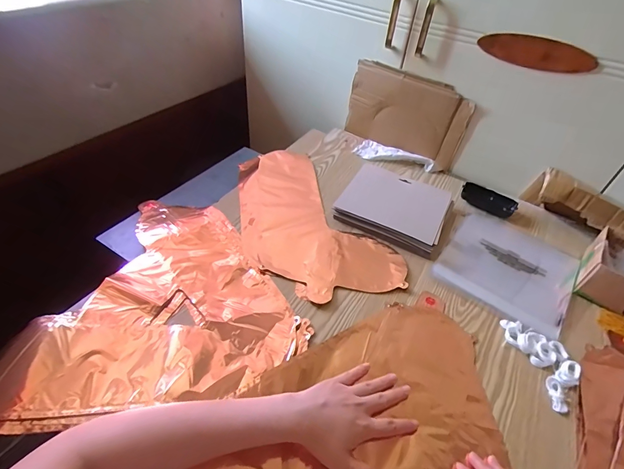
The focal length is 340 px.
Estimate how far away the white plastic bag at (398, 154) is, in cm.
81.2
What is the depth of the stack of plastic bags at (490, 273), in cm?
61.5
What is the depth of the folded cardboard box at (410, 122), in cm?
78.3
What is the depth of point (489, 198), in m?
0.70
